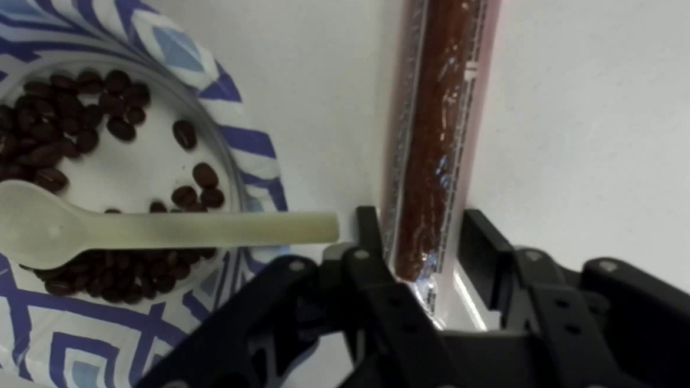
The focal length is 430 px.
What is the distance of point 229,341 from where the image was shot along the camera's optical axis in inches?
3.53

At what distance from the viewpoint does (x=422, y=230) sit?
0.536ft

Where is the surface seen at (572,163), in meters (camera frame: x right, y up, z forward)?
(0.083, 0.011, 0.160)

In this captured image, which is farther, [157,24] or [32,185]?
[32,185]

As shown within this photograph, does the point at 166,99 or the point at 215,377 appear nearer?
the point at 215,377

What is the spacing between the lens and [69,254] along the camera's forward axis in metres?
0.160

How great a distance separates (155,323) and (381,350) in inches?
4.97

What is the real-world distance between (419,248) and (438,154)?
3.8 cm

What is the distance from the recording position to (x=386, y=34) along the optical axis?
14.9cm

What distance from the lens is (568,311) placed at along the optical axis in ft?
0.312

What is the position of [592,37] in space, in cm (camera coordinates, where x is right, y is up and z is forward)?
(8.2, 5.2, 14.5)

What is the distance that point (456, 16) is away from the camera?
137 mm

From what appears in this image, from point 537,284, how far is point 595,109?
80mm

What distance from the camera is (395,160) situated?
16.0 centimetres

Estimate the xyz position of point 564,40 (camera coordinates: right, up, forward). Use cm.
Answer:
(7.3, 5.1, 14.6)

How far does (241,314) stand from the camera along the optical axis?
3.87 inches

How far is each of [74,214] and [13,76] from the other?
0.054m

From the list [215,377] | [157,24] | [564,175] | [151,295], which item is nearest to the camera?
[215,377]

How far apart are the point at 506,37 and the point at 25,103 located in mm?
174

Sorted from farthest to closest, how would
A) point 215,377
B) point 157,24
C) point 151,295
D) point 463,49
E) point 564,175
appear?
1. point 151,295
2. point 564,175
3. point 463,49
4. point 157,24
5. point 215,377

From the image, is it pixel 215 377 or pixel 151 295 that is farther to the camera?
pixel 151 295

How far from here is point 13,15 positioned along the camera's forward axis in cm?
12.3
